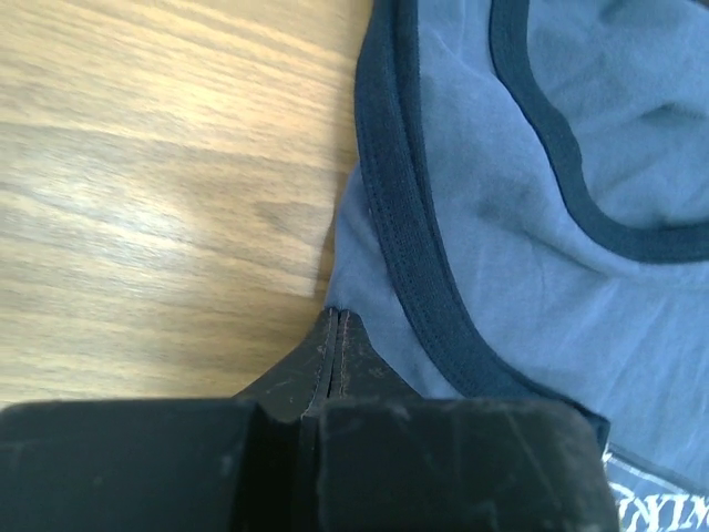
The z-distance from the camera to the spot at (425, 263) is 6.3 in.
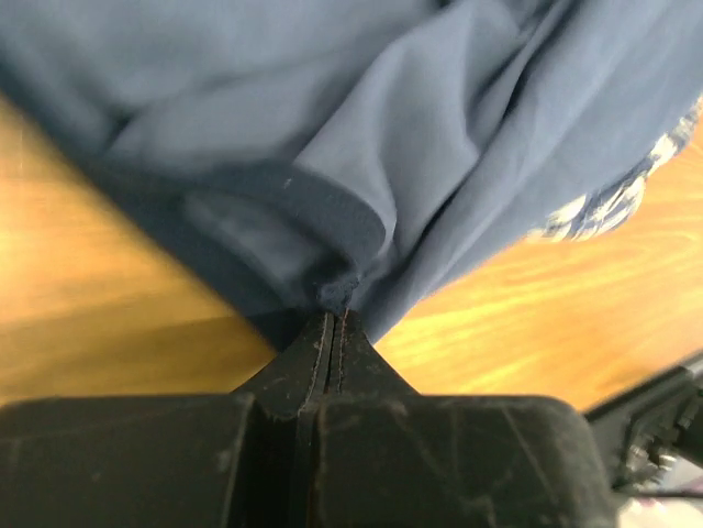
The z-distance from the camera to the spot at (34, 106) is 3.7 in.
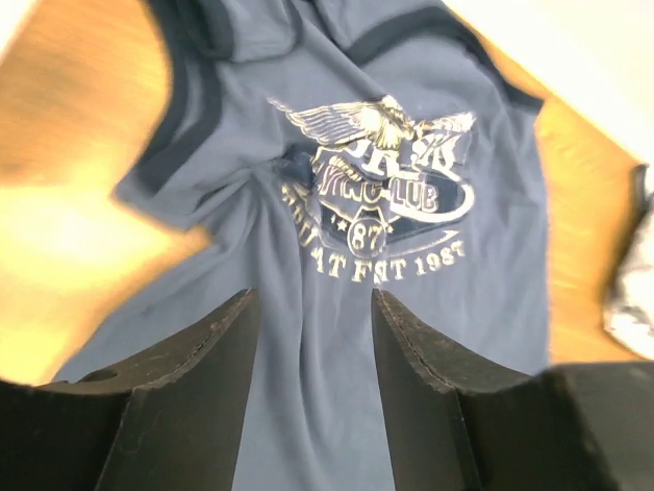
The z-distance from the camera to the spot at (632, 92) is 18.4 in.
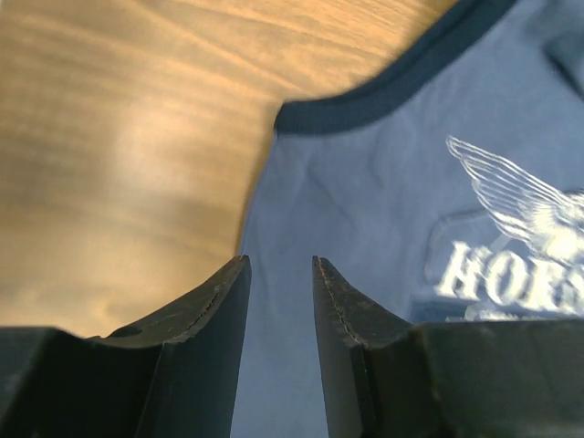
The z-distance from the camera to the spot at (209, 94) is 7.7 in.
